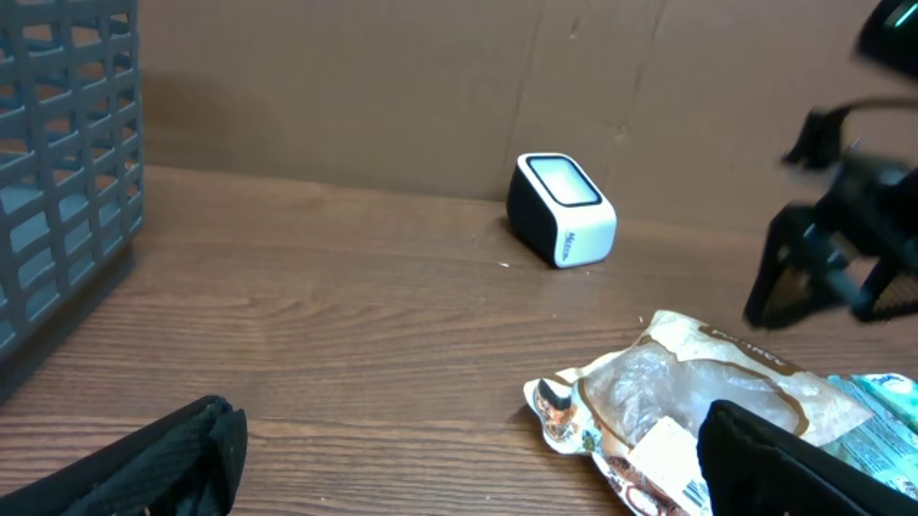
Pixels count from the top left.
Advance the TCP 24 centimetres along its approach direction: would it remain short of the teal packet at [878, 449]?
no
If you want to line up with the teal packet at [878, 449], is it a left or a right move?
right
